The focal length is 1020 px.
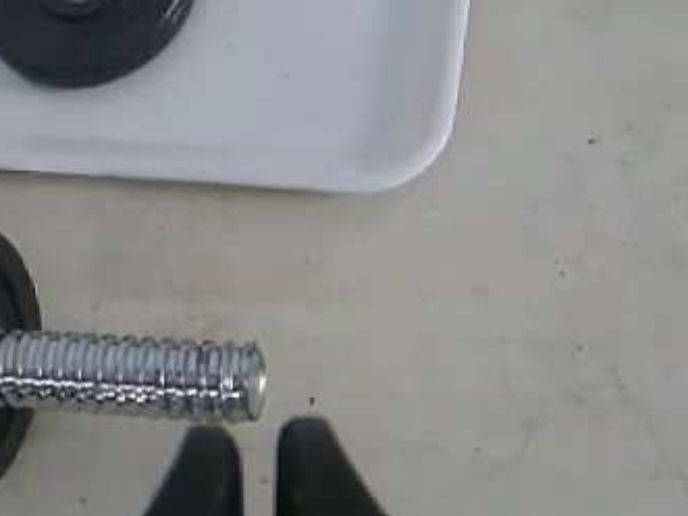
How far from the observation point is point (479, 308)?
0.340m

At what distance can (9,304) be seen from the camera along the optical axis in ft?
1.106

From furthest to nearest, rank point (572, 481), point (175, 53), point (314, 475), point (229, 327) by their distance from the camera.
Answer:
point (175, 53) > point (229, 327) > point (572, 481) > point (314, 475)

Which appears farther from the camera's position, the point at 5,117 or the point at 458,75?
the point at 5,117

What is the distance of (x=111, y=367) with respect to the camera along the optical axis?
0.979 ft

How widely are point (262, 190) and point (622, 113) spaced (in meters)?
0.126

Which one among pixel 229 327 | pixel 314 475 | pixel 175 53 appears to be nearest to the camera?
pixel 314 475

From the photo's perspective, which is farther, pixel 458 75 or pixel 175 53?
pixel 175 53

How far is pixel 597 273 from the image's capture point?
33.8 cm

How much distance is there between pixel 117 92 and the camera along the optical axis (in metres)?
0.394

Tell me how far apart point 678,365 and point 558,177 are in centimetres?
7.2

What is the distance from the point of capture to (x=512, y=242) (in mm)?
346

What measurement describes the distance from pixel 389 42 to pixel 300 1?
0.135 ft

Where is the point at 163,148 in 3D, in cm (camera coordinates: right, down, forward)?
(-6.8, -4.1, 38.1)

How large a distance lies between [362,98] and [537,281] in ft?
0.305

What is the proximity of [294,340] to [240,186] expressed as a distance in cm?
6.3

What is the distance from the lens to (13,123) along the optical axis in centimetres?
39.7

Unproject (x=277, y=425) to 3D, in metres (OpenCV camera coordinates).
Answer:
(-0.022, 0.055, 0.337)

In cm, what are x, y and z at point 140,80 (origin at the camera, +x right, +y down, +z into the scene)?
(-8.0, -7.0, 39.5)

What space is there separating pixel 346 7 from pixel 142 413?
0.584 ft

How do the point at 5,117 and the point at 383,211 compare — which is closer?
the point at 383,211

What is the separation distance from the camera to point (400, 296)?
34.6 centimetres

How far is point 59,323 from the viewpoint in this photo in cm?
36.3
